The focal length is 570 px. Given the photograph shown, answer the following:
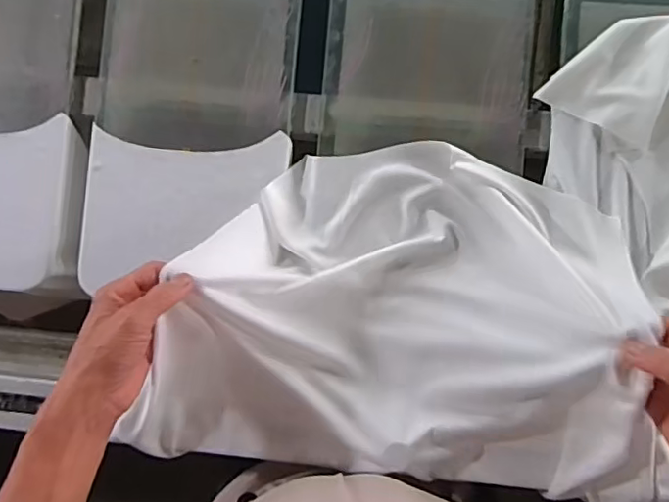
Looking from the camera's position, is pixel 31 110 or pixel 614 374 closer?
pixel 614 374

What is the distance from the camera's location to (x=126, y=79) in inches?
22.51

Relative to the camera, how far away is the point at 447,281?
533 millimetres

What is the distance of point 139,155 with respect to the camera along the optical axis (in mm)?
559

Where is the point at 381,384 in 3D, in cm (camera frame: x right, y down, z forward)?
(4.3, 12.0, 51.7)

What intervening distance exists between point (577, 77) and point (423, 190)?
182 mm

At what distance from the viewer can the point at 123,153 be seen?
22.08 inches

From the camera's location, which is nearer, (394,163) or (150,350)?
(150,350)

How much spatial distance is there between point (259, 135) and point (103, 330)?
0.792 ft

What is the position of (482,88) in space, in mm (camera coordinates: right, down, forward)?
(143, -157, 544)

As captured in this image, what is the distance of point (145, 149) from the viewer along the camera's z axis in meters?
0.559

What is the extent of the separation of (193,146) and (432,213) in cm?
24.3

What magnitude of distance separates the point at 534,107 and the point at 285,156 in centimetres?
24.8

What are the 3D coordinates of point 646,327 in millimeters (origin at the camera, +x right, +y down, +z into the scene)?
(243, 59, 443)

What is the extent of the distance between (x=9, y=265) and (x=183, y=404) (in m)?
0.232

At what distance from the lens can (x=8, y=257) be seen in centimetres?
56.7

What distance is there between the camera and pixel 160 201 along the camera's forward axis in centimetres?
55.6

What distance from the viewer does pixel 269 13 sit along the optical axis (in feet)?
1.825

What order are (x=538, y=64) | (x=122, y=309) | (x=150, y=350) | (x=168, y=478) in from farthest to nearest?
1. (x=168, y=478)
2. (x=538, y=64)
3. (x=150, y=350)
4. (x=122, y=309)

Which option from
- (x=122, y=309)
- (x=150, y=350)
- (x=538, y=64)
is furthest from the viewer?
(x=538, y=64)

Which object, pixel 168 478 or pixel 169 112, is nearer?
pixel 169 112

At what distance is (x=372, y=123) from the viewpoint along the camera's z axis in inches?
21.50

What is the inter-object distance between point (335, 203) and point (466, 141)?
139 millimetres
